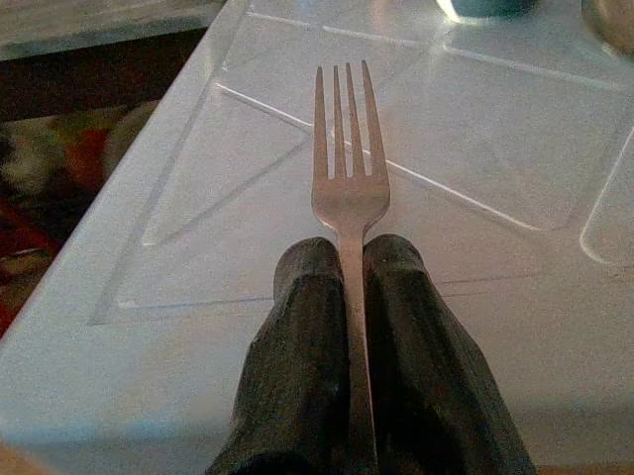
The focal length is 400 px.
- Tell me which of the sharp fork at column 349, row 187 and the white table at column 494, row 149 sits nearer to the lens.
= sharp fork
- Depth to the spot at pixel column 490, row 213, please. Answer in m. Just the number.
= 0.126
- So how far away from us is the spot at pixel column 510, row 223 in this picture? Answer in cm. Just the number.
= 12.2
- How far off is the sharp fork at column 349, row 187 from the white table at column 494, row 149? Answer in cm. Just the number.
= 6.5
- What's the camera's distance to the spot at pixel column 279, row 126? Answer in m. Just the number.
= 0.177
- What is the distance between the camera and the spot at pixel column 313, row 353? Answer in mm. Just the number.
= 62
